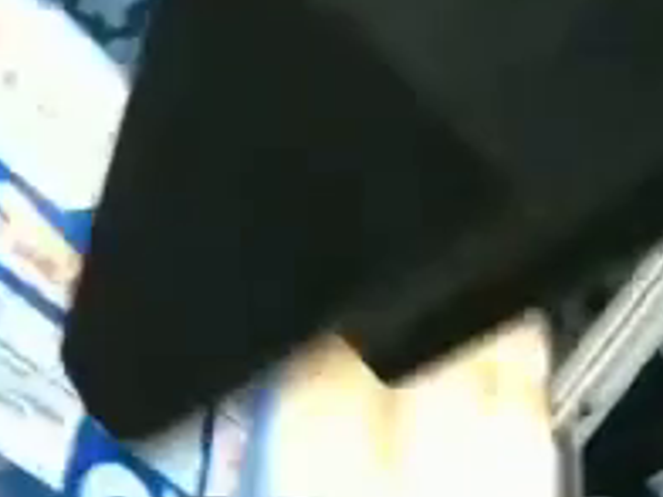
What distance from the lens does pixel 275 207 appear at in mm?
77

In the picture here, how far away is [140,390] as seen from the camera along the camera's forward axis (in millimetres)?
87

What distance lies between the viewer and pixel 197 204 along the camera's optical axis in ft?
0.26

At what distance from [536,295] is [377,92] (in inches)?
0.67

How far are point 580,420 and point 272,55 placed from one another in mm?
469

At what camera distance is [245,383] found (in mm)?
82

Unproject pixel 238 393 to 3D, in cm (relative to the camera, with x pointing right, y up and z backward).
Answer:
(-0.7, -1.1, -8.3)

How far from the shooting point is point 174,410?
3.38 inches

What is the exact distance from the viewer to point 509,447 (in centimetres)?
46.3

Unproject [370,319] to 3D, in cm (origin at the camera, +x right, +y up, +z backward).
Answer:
(0.2, -0.5, -7.6)

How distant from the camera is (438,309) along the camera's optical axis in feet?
0.25

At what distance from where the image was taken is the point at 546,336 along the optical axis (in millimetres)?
558

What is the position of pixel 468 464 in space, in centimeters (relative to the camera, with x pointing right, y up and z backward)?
(5.0, -8.3, -42.4)

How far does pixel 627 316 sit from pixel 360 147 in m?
0.49

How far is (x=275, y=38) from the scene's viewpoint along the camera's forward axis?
2.89 inches
